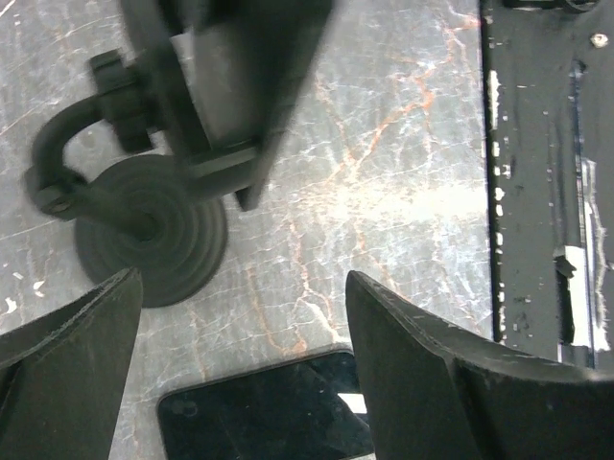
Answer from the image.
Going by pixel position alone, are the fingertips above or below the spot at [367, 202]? below
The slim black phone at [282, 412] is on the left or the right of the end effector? right
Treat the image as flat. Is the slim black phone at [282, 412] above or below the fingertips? below
